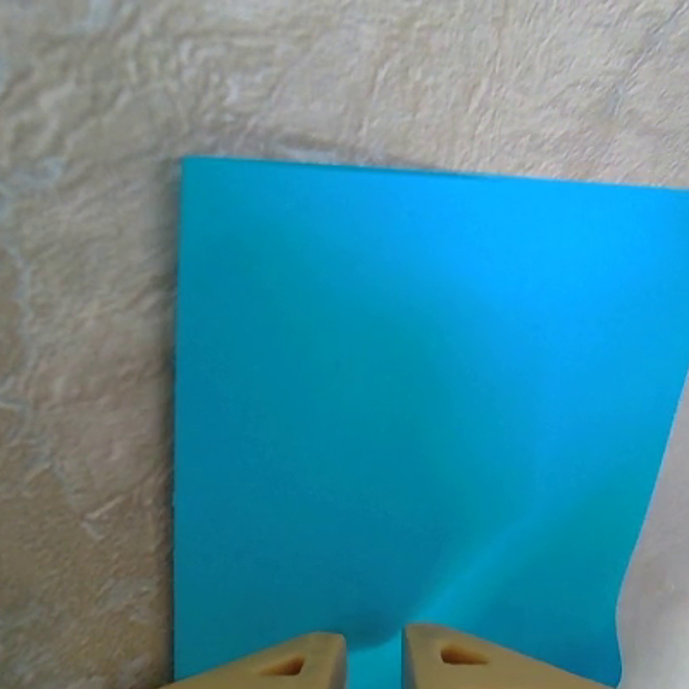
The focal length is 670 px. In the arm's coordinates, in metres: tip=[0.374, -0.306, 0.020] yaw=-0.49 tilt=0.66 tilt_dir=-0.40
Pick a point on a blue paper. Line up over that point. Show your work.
Blue paper: at (433, 366)
Where the gripper would land: (362, 650)
Error right in the picture ≈ 0.010 m
Error up in the picture ≈ 0.041 m
Picture right, in the arm's axes = (cos(yaw), sin(yaw)) = (cos(-0.49), sin(-0.49)) = (0.882, -0.471)
Picture up, in the arm's axes = (-sin(yaw), cos(yaw)) = (0.471, 0.882)
Move = error right × picture right + error up × picture up = 0.010 × (0.882, -0.471) + 0.041 × (0.471, 0.882) = (0.028, 0.031) m
Target = tip + move = (0.374, -0.306) + (0.028, 0.031) = (0.402, -0.275) m
Distance to move = √(0.028² + 0.031²) = 0.042 m
Lined up before moving (within 0.02 m)? 0.042 ≥ 0.02, so no
